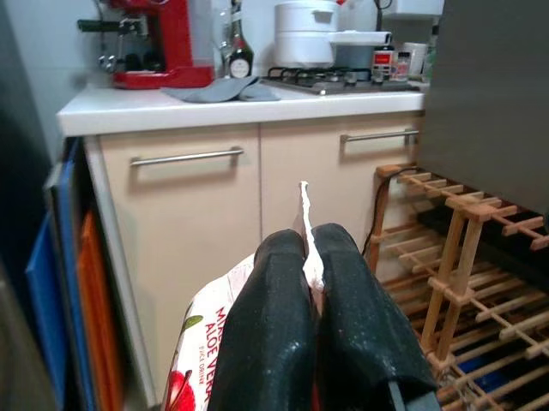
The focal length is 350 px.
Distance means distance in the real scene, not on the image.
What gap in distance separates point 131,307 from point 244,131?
1.389 ft

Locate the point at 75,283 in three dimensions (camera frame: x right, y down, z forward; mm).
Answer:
(-318, 122, 540)

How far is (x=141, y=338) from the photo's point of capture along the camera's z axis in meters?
0.749

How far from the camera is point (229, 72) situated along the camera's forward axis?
1.020 m

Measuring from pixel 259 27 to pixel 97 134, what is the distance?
0.768 metres

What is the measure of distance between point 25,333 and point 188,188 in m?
0.361

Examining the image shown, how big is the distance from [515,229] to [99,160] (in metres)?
0.682

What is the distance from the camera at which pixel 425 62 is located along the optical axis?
1100mm

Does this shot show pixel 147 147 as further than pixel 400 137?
No

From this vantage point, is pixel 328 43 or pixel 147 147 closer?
pixel 147 147

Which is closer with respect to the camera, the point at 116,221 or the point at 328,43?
the point at 116,221

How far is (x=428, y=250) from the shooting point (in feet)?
2.657

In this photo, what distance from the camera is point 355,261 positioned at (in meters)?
0.072

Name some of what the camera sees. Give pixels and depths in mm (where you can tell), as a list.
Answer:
- red coffee machine [159, 42]: 877 mm
- dark bottle [239, 60]: 1014 mm
- white pot [307, 33]: 945 mm
- stove [335, 79]
- grey cloth [209, 87]

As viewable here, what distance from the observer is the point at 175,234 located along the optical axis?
678 mm

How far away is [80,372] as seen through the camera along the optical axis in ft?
1.945

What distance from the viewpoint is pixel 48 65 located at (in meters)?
0.930

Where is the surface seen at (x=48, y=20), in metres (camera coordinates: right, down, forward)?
(-0.602, -0.485, 0.898)
